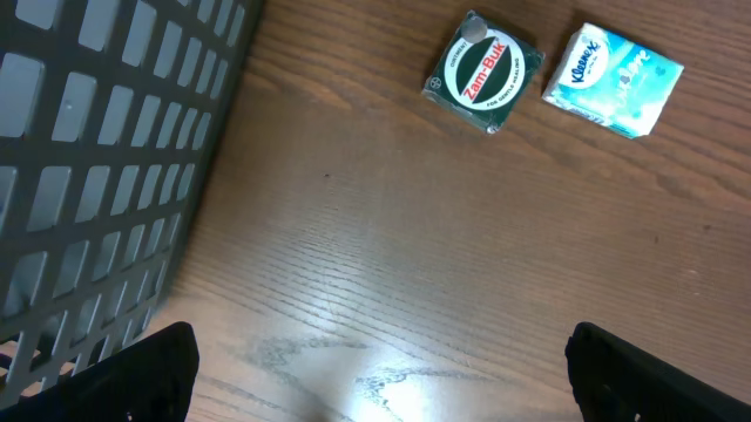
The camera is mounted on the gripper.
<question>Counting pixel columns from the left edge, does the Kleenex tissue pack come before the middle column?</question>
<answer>no</answer>
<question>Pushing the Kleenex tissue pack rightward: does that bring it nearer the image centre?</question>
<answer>no</answer>
